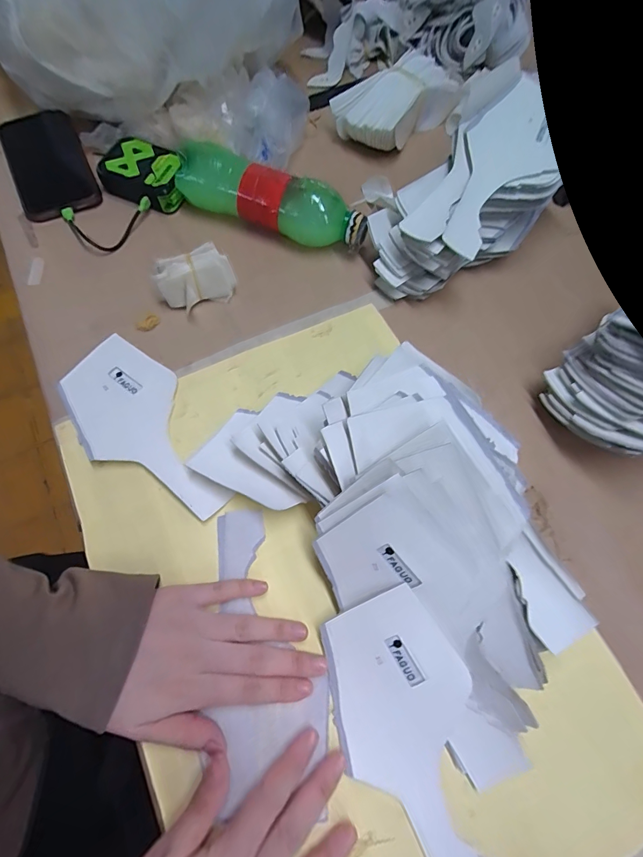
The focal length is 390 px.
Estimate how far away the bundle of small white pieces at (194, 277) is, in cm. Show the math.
Endpoints: (157, 292), (231, 266)
Actual size ≈ 7.5 cm
Size in the image = √((231 − 157)² + (292 − 266)²) = 78 px
Distance from the camera = focal length × actual size ÷ size in the image = 390 × 7.5 ÷ 78 = 37.5 cm
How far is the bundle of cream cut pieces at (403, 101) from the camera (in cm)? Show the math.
Endpoints: (341, 138), (446, 73)
Actual size ≈ 15.2 cm
Size in the image = √((446 − 341)² + (138 − 73)²) = 123 px
Distance from the camera = focal length × actual size ÷ size in the image = 390 × 15.2 ÷ 123 = 48.2 cm
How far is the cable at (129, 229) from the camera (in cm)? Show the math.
Endpoints: (60, 216), (150, 204)
Actual size ≈ 9.6 cm
Size in the image = √((150 − 60)² + (216 − 204)²) = 91 px
Distance from the camera = focal length × actual size ÷ size in the image = 390 × 9.6 ÷ 91 = 41.1 cm
